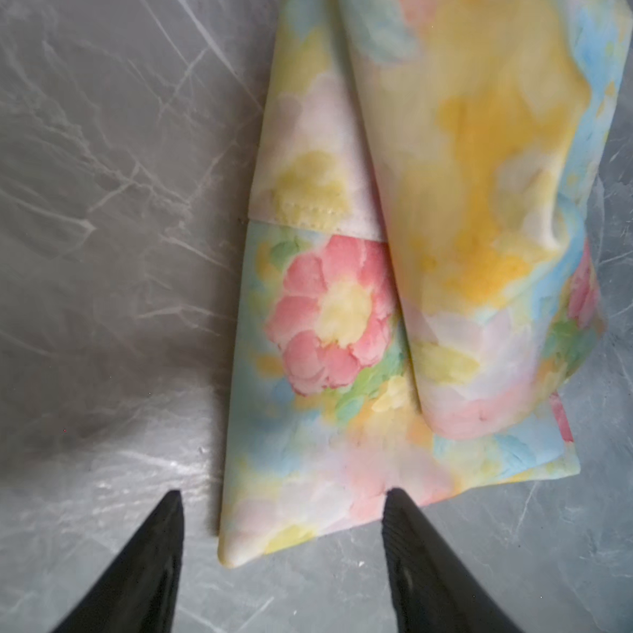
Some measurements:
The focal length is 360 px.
Measured at the fingertips, my distance to the cloth at (383, 96) is 10cm.
